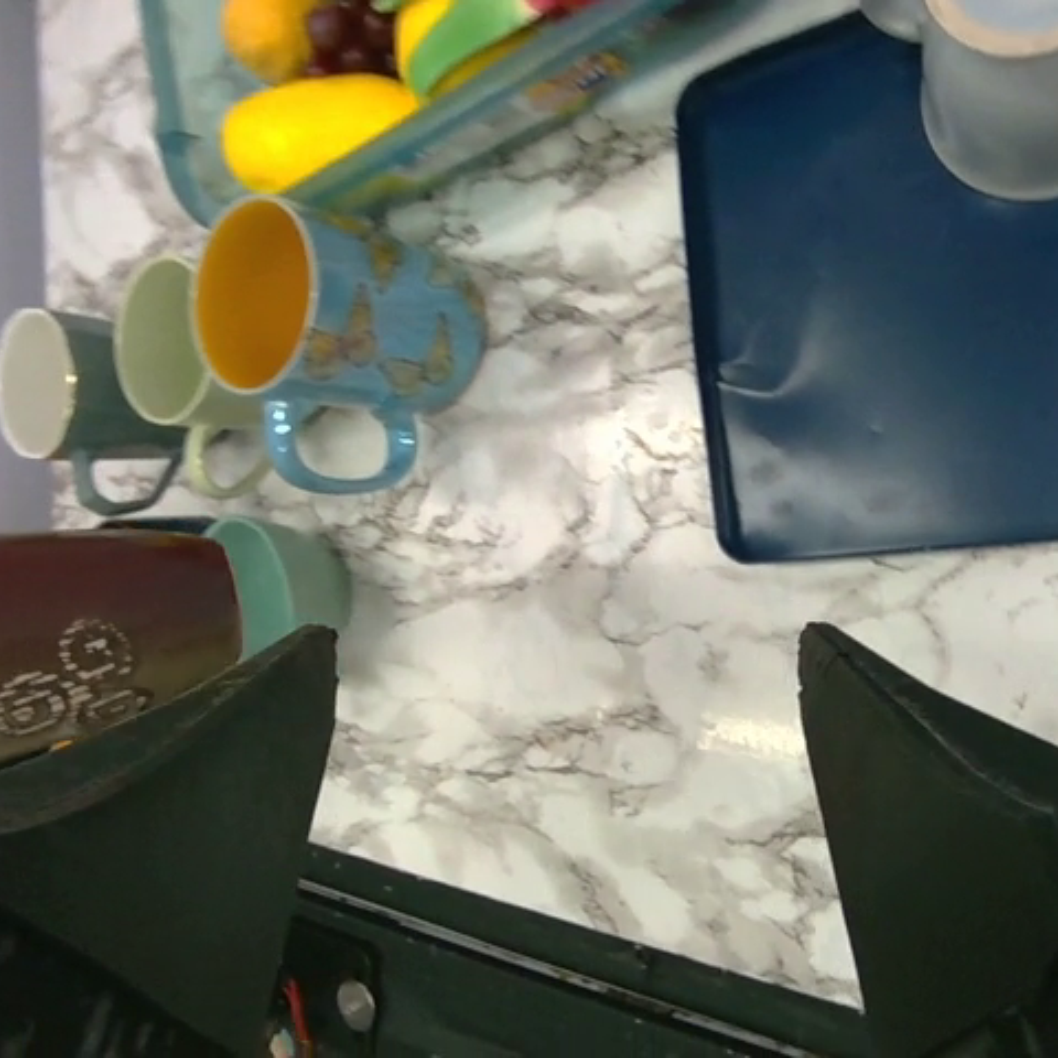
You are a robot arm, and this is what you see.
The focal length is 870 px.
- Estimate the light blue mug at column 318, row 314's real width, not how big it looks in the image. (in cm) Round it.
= 13
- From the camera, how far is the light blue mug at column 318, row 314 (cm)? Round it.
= 35
